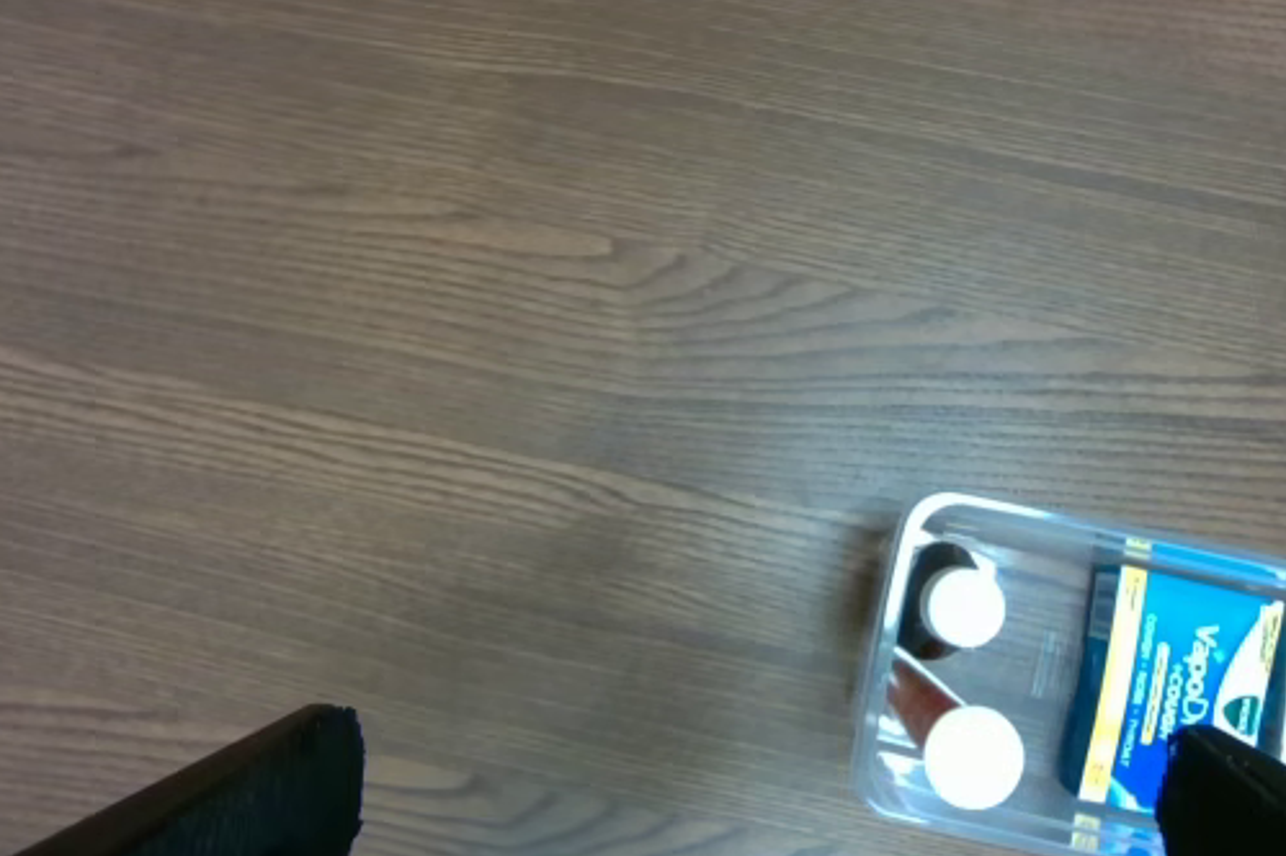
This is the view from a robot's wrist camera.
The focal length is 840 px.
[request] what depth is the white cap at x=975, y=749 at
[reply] Somewhere near 28.6 centimetres.
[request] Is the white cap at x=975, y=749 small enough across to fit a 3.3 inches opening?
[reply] Yes.
